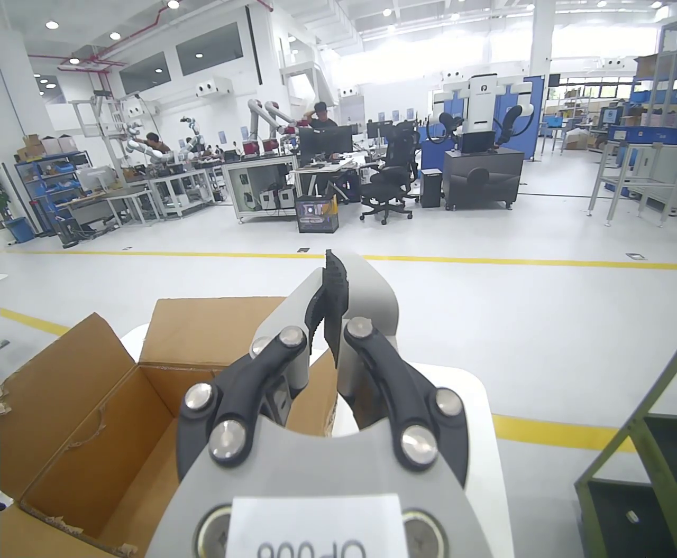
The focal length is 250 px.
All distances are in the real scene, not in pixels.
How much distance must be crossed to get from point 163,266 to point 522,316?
3.33 meters

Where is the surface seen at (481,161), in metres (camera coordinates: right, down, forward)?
(1.912, -1.383, 3.079)

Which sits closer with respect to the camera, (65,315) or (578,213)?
(65,315)

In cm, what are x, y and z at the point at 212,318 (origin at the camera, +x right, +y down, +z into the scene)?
(-19.7, 7.9, 41.9)

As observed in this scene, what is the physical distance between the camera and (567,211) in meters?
2.94

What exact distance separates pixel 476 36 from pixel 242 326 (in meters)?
7.90

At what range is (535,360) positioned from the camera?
122.4 cm

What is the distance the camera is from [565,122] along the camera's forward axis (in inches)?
204.83

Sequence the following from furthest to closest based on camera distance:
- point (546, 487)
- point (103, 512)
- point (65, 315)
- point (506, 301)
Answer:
1. point (65, 315)
2. point (506, 301)
3. point (546, 487)
4. point (103, 512)

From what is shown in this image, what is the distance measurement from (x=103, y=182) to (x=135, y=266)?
3067 mm

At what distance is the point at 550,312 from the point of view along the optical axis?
150.7 centimetres

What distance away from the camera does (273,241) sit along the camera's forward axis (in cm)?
304.0

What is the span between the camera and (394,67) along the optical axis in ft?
19.14

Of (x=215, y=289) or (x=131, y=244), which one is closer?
(x=215, y=289)

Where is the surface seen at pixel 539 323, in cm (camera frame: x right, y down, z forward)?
(125.3, 31.2, 143.8)

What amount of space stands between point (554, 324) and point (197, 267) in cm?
302.9

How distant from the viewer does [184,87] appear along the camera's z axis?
576.6cm

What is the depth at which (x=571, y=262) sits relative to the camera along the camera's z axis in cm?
195.3

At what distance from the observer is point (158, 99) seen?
5.97m

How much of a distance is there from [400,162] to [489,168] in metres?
1.12

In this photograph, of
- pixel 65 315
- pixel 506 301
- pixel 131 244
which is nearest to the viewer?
pixel 506 301

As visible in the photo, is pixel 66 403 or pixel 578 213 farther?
pixel 578 213

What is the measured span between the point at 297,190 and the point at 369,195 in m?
0.96
